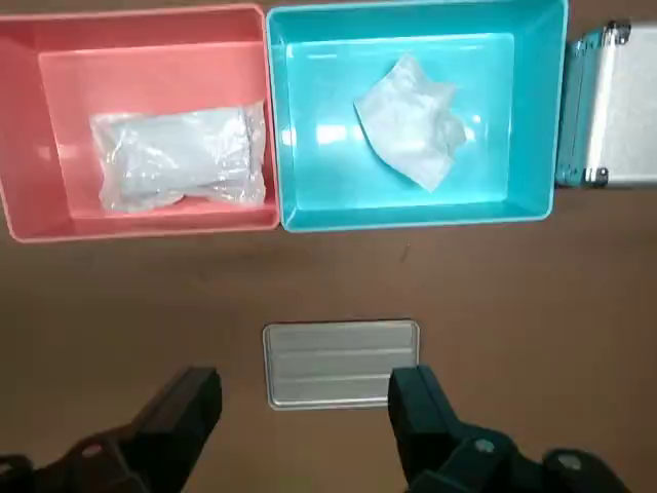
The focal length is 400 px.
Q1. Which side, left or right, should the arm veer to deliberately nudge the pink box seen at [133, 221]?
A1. left

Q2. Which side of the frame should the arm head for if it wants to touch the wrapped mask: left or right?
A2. left

